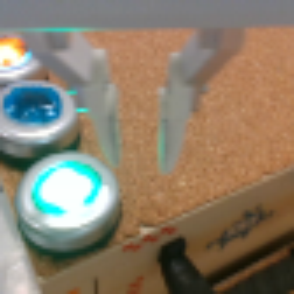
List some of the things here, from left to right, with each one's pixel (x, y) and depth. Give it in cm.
- round silver button light: [19, 61], 32.3 cm
- round silver button light: [36, 117], 28.0 cm
- round silver button light: [68, 201], 24.1 cm
- black handle: [180, 278], 31.9 cm

